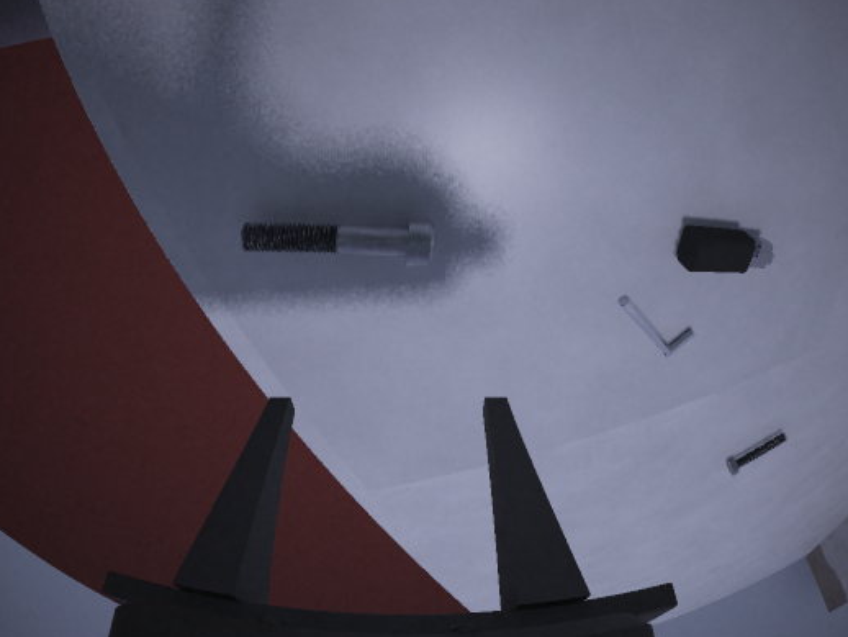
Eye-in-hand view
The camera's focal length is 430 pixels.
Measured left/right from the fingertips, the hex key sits 112 mm right.
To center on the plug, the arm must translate right.
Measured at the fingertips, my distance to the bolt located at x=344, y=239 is 53 mm.
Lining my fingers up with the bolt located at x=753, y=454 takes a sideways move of 263 mm right.
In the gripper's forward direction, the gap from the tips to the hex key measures 52 mm.
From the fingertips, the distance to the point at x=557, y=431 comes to 132 mm.
